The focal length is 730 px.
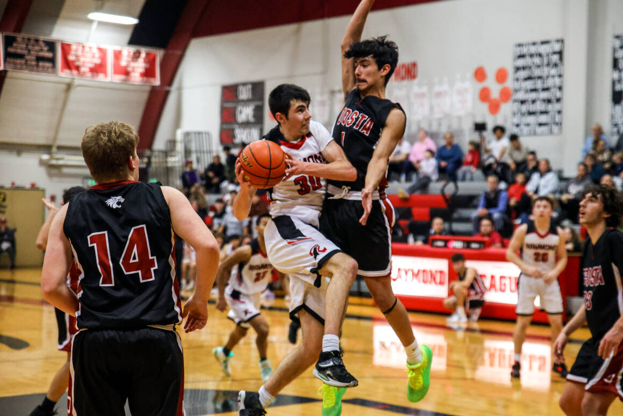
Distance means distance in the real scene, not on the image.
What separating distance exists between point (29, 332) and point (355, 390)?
5.17 meters

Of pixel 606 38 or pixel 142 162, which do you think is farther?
pixel 142 162

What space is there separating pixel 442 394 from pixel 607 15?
10.6 m

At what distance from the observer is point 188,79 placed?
75.0 feet

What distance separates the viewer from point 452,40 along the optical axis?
16.6 m

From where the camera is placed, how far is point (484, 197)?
44.3 ft

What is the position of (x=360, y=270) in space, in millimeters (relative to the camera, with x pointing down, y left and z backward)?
(371, -287, -4338)

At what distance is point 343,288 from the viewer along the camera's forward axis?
3.97 meters

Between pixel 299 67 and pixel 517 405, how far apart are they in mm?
14917

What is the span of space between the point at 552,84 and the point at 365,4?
11.4 metres

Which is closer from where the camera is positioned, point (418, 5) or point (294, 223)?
point (294, 223)

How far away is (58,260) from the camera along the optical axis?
289 centimetres

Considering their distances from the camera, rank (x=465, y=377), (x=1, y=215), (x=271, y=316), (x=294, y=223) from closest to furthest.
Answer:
(x=294, y=223) < (x=465, y=377) < (x=271, y=316) < (x=1, y=215)

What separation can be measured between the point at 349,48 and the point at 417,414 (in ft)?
9.91

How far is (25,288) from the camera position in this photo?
15667mm

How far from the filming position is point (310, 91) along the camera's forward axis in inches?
765

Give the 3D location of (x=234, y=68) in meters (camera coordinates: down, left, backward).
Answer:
(-4.11, 2.26, -21.60)

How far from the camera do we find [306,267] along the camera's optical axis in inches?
165

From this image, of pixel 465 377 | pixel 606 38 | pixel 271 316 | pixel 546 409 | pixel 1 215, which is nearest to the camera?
pixel 546 409

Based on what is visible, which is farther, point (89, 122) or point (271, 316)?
point (89, 122)

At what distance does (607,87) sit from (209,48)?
12175 millimetres

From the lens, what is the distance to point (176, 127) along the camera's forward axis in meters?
23.2

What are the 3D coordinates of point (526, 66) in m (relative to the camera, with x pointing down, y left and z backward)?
(-2.96, -4.50, -15.31)
